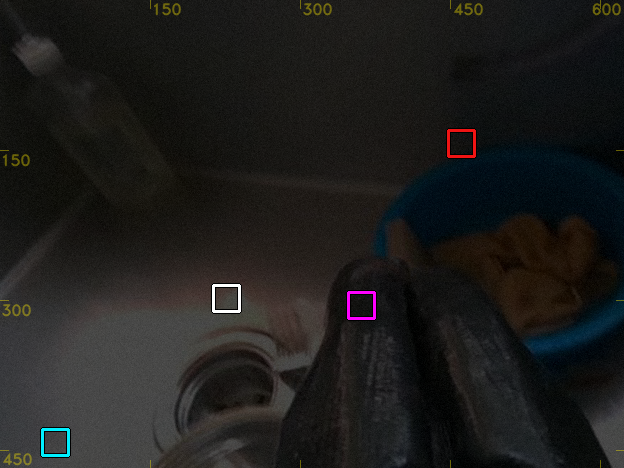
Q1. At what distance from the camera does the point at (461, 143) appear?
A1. 415 millimetres

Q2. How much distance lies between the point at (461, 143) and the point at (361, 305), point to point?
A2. 364 millimetres

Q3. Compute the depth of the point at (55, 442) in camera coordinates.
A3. 419 millimetres

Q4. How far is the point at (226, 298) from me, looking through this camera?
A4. 472 millimetres

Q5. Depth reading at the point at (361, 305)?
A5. 74 millimetres

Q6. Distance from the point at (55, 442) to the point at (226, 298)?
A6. 162 millimetres

